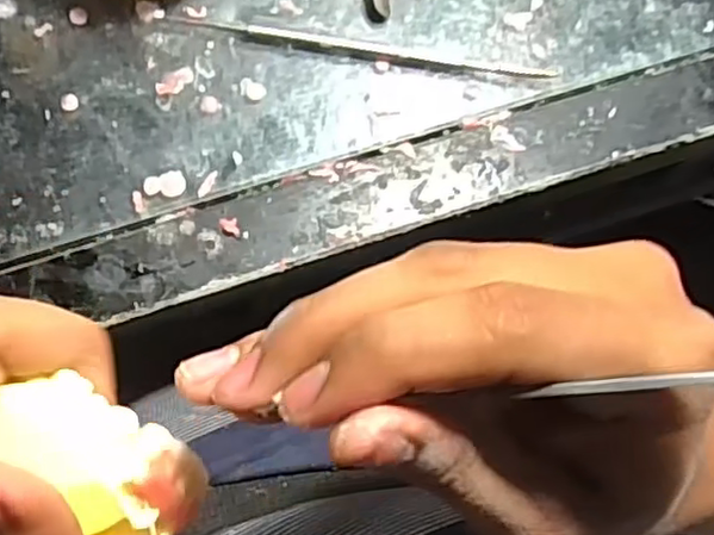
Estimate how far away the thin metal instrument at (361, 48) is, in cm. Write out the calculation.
Endpoints: (167, 17), (546, 81)
Physical span ≈ 15.4 cm
Span in pixels = √((546 - 167)² + (81 - 17)²) = 384 px
Focal length ≈ 760 px
Depth = focal length × physical span / span in pixels = 760 × 15.4 / 384 = 30.5 cm
